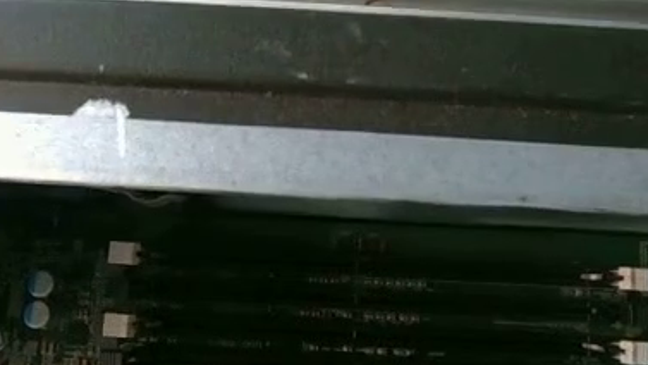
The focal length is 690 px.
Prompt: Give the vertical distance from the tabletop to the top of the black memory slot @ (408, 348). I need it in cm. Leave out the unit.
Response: 2.6

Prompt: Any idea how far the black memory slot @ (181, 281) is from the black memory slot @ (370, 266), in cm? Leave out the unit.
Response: 5.8

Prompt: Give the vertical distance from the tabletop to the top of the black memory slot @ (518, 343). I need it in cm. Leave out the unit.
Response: 2.6

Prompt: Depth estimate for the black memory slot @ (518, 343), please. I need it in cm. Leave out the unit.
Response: 20.5

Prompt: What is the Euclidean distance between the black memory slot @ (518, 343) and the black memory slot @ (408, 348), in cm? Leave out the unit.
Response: 3.3

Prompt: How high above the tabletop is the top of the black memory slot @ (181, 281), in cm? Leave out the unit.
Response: 3.0

